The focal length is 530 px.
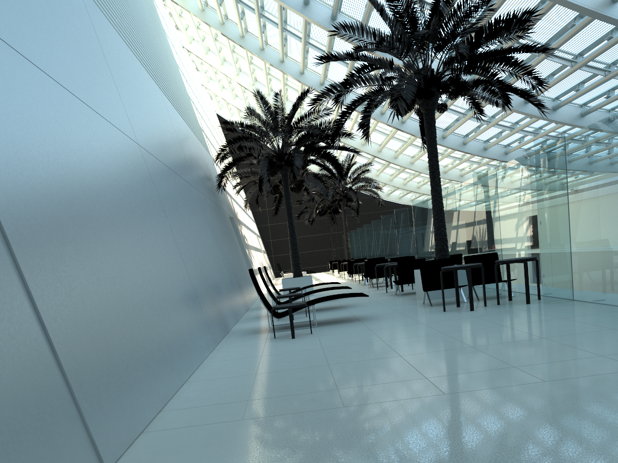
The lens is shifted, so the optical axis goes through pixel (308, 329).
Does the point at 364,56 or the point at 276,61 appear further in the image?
the point at 276,61

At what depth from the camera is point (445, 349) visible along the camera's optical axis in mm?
6015

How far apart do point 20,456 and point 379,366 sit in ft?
12.0

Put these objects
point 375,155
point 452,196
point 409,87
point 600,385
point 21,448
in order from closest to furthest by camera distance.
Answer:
point 21,448 → point 600,385 → point 409,87 → point 452,196 → point 375,155

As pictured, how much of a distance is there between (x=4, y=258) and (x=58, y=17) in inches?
174

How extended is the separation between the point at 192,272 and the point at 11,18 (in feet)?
14.6

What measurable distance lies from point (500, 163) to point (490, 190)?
16812mm

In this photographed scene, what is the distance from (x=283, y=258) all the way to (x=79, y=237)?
124ft

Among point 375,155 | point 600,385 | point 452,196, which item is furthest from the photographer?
point 375,155

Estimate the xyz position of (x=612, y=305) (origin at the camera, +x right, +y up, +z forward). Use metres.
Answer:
(4.44, 0.35, 7.70)

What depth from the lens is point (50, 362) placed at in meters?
3.22

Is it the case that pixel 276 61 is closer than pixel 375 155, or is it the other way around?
pixel 276 61

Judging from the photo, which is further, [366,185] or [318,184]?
[366,185]

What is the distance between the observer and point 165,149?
1023cm

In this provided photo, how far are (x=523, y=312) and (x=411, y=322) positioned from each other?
66.8 inches

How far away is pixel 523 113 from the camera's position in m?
17.1

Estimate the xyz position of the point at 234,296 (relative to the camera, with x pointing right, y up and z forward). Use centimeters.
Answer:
(-181, 80, 1280)

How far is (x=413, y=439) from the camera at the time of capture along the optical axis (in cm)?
334

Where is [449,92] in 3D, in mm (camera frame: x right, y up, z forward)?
(3005, 5076, 11268)

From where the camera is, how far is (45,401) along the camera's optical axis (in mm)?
3008

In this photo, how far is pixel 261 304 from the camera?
1624 cm

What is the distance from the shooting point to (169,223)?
8.13m

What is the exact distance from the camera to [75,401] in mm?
3338
